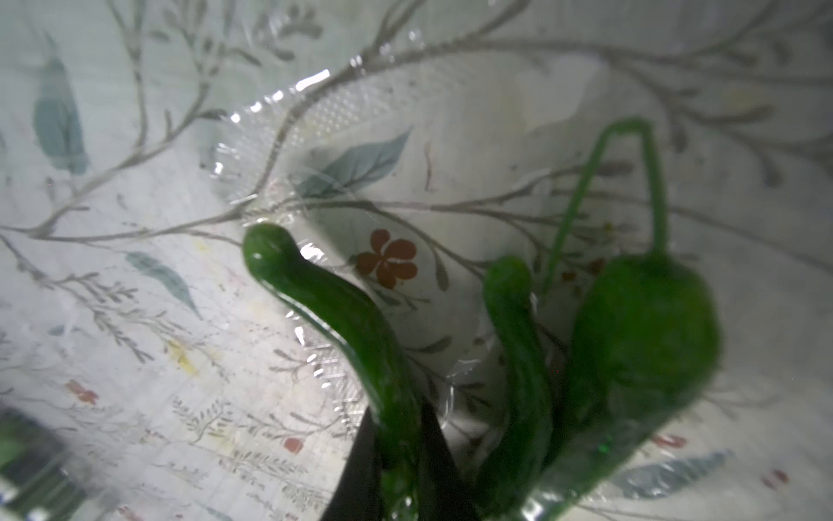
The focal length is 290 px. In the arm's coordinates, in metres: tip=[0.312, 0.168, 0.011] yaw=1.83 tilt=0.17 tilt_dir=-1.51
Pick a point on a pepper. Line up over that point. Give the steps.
Pepper: at (496, 492)
Spot straight below the gripper: (405, 422)
Gap right in the image ~ 0.028 m
Gap up in the image ~ -0.007 m
Image right, in the arm's axes = (cos(yaw), sin(yaw)) = (cos(1.83), sin(1.83)) = (-0.256, 0.967)
Image up, in the arm's axes = (-sin(yaw), cos(yaw)) = (-0.967, -0.256)
Move = gap right * image right + gap up * image up = 0.028 * (-0.256, 0.967) + (-0.007) * (-0.967, -0.256) = (0.000, 0.029) m
Target = tip + move = (0.312, 0.168) + (0.000, 0.029) = (0.312, 0.197) m
Length of the move = sqrt(0.000**2 + 0.029**2) = 0.029 m
Lined up before moving (within 0.02 m)? 0.029 >= 0.02, so no
